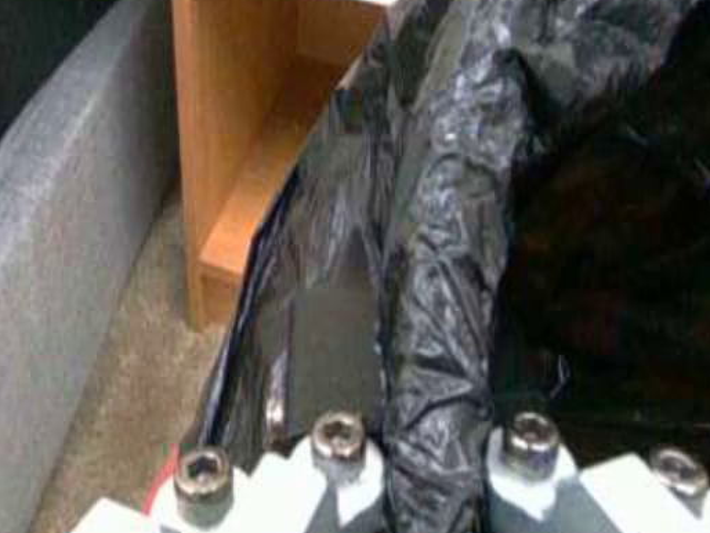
### For this image, is the black bag @ (x=551, y=55) less than 0.3 m away from the camera?
Yes

### Is the spot at pixel (x=218, y=314) located more distant from the camera compared to the spot at pixel (x=2, y=275)?
Yes

### What's the distance from my viewpoint to the spot at pixel (x=651, y=7)?
Roughly 0.136 m

### the depth at the spot at pixel (x=152, y=127)?
Roughly 0.665 m

### how far away is the spot at pixel (x=97, y=256) from the camera in this shot
Roughly 0.565 m

